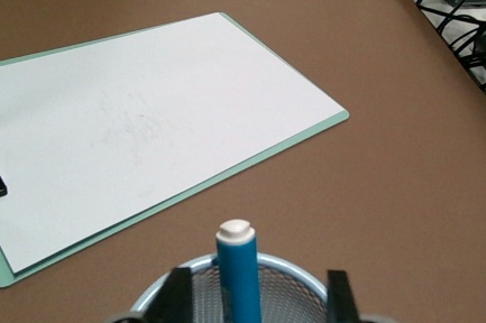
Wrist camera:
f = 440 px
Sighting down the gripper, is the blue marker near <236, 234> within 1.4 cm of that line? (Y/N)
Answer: N
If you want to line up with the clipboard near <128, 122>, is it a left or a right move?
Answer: left
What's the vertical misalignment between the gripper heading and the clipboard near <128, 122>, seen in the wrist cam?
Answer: up 4.7 cm
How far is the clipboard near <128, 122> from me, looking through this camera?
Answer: approx. 36.1 cm
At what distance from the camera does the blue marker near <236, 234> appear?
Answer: approx. 16.2 cm
